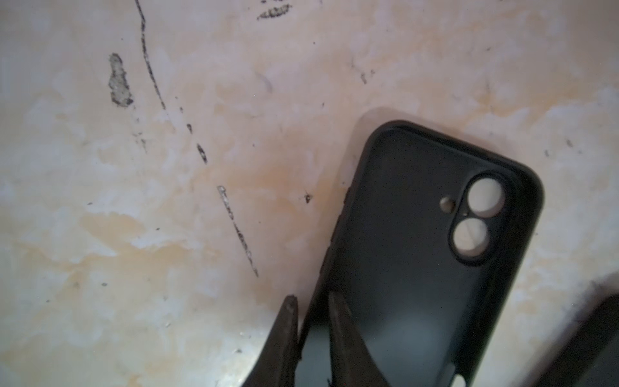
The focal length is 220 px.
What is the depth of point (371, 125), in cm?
9.7
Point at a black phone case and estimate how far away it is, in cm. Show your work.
Location: (424, 297)
Opposite edges: (330, 245), (500, 308)
Size in the image = √((500 - 330)² + (308 - 245)²) = 181 px
True size ≈ 7.9 cm
Depth = focal length × true size / size in the image = 220 × 7.9 / 181 = 9.6 cm
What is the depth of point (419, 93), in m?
0.097
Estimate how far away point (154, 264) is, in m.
0.098
